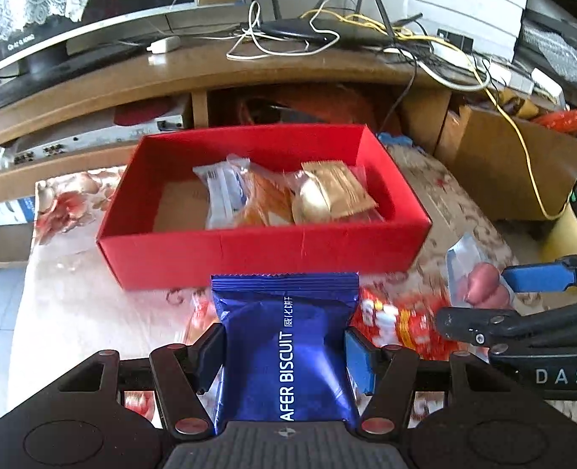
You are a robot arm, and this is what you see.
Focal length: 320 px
- Pixel 105,300 or pixel 111,149: which one is farther away from the camera?
a. pixel 111,149
b. pixel 105,300
- a
- How much farther into the scene does pixel 169,280 lie than pixel 291,313?
a. 20.8 centimeters
b. 11.8 centimeters
- b
- How far does the camera sit from pixel 331,274?
a. 16.0 centimeters
b. 26.6 centimeters
- a
- Could you work out the distance between pixel 486,274 and pixel 169,280?
a. 24.7 centimeters
b. 51.4 centimeters
- a
